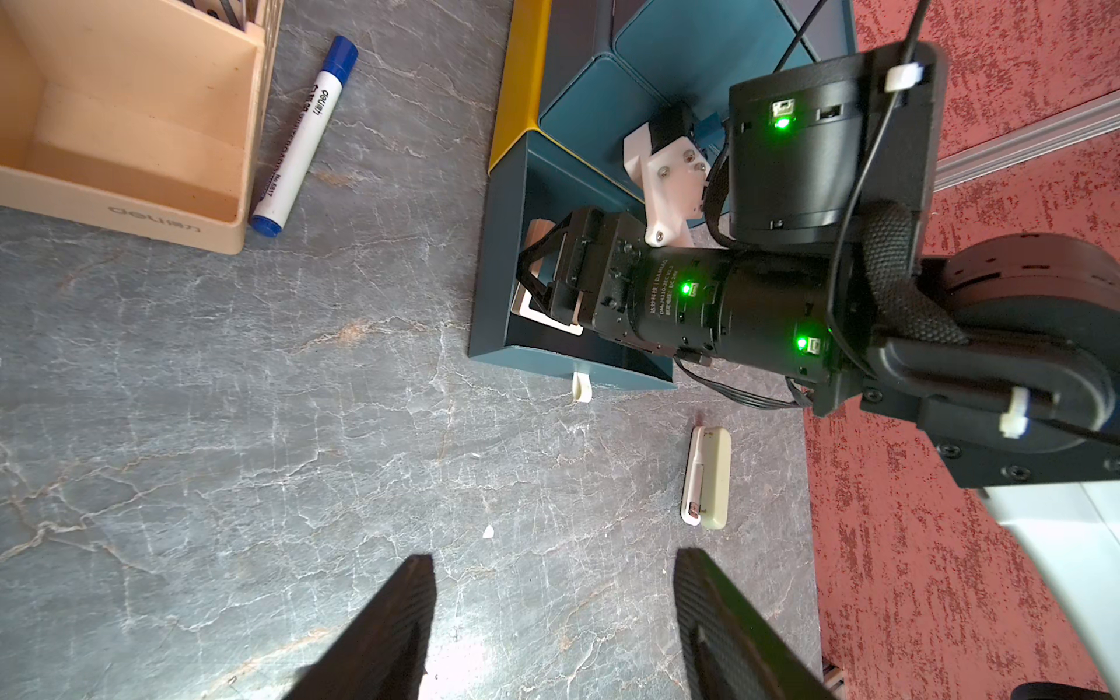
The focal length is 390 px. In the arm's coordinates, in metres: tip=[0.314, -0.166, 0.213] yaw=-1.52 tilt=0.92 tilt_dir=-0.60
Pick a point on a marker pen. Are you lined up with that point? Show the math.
Marker pen: pixel (270, 214)
Where the gripper would land if lowered vertically: (356, 489)
Error right in the image: about -0.065 m
Error up in the image: about 0.150 m
Image right, in the arm's axes = (cos(yaw), sin(yaw)) = (cos(-1.52), sin(-1.52)) = (0.051, -0.999)
Image up, in the arm's axes = (-sin(yaw), cos(yaw)) = (0.999, 0.051)
Move = error right * image right + error up * image up = -0.065 * (0.051, -0.999) + 0.150 * (0.999, 0.051) = (0.147, 0.073) m
Target = tip + move = (0.314, -0.166) + (0.147, 0.073) = (0.461, -0.093) m
Length of the move = sqrt(0.147^2 + 0.073^2) = 0.164 m
Lined up (within 0.02 m)? 0.164 >= 0.02, so no
